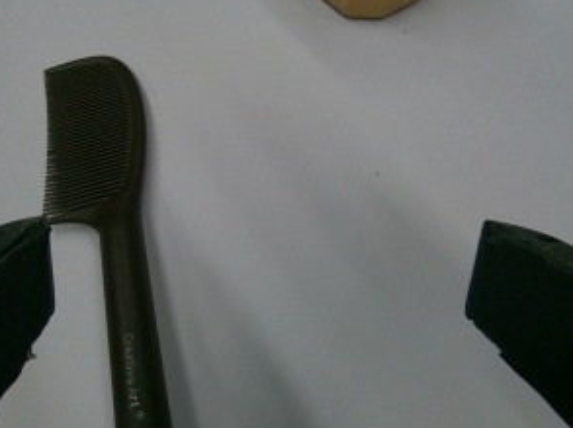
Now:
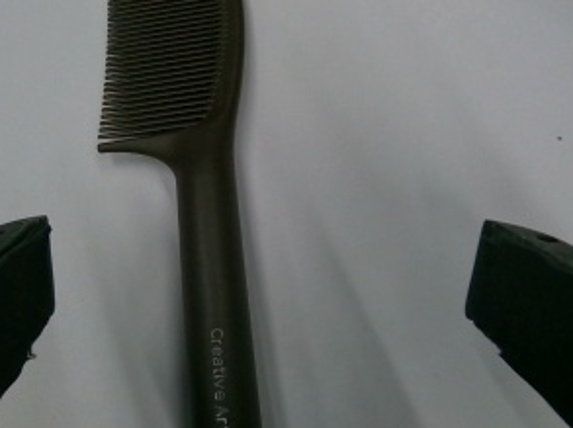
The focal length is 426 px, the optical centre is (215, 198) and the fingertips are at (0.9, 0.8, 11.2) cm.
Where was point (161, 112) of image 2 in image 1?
[87, 191]
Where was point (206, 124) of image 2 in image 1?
[120, 195]
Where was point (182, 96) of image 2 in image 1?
[102, 179]
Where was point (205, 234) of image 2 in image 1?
[119, 270]
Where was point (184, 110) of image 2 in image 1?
[104, 188]
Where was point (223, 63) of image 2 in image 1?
[130, 152]
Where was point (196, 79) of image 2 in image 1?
[111, 165]
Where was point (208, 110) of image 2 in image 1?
[121, 185]
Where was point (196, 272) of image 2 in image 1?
[113, 298]
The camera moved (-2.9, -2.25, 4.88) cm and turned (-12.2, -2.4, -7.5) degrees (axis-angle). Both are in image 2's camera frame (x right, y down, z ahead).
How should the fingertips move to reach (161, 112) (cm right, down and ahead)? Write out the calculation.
Same point in image 1: (87, 191)
Lens distortion: small
Corrected for the turn = (87, 191) rotated by (12.2, 2.4, 7.5) degrees = (111, 83)
Disparity in x = 111 - 161 = -50 px
Pixels from centre = 111 - 215 = -104 px
Depth = (focal length * move right - pixels from centre * move ahead) / disparity = (426 * (-2.9) - (-104) * 4.88) / (-50) = (-1235.4 - (-507.52)) / (-50) = -727.88 / (-50) = 14.6 cm
Right of the camera = (x - centre x) * depth / focal length = (161 - 215) * 14.6 / 426 = -1.9 cm
Down from the camera = (y - centre y) * depth / focal length = (112 - 198) * 14.6 / 426 = -2.9 cm
From the fingertips = (right, down, depth) - fingertips = (-1.9, -2.9, 14.6) - (0.9, 0.8, 11.2) = (-2.8, -3.7, 3.4) cm
Would the fingertips close on that exact spot? no
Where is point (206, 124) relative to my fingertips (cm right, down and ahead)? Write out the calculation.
Same point in image 1: (120, 195)
Lens distortion: small
Corrected for the turn = (120, 195) rotated by (12.2, 2.4, 7.5) degrees = (143, 92)
Disparity in x = 143 - 206 = -63 px
Pixels from centre = 143 - 215 = -72 px
Depth = (focal length * move right - pixels from centre * move ahead) / disparity = (426 * (-2.9) - (-72) * 4.88) / (-63) = (-1235.4 - (-351.36)) / (-63) = -884.04 / (-63) = 14.0 cm
Right of the camera = (x - centre x) * depth / focal length = (206 - 215) * 14.0 / 426 = -0.3 cm
Down from the camera = (y - centre y) * depth / focal length = (124 - 198) * 14.0 / 426 = -2.4 cm
From the fingertips = (right, down, depth) - fingertips = (-0.3, -2.4, 14.0) - (0.9, 0.8, 11.2) = (-1.2, -3.2, 2.8) cm
Would the fingertips close on that exact spot? no
